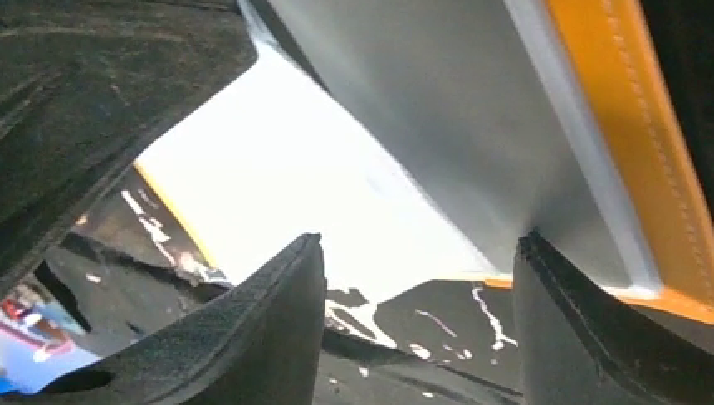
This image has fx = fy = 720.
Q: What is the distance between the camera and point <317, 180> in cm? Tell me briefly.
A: About 17.5 cm from the camera.
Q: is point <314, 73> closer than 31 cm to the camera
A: Yes.
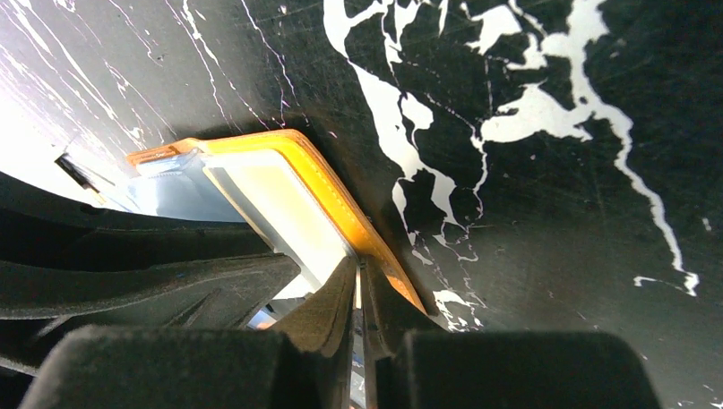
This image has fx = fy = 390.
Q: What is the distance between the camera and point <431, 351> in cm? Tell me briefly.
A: About 3.8 cm from the camera.
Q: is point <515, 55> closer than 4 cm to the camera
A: No.
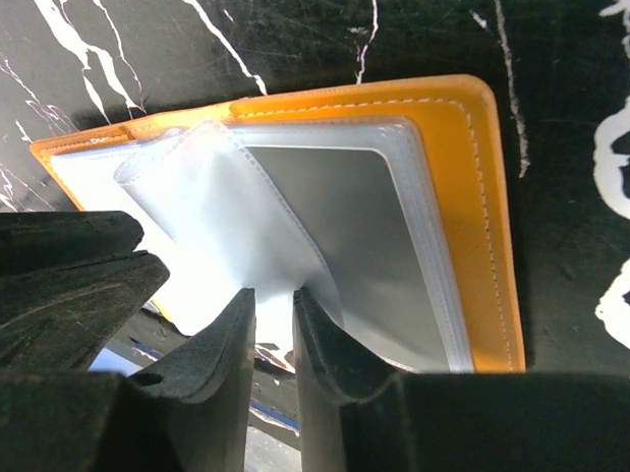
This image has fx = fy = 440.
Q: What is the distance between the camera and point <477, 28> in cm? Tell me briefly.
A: About 7.1 cm from the camera.
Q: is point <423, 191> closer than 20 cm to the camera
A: Yes.
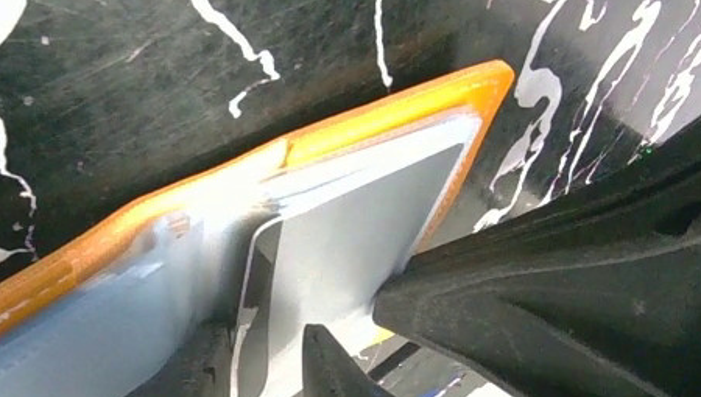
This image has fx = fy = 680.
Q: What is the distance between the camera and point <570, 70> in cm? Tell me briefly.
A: About 19.6 cm from the camera.
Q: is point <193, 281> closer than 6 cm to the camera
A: No.
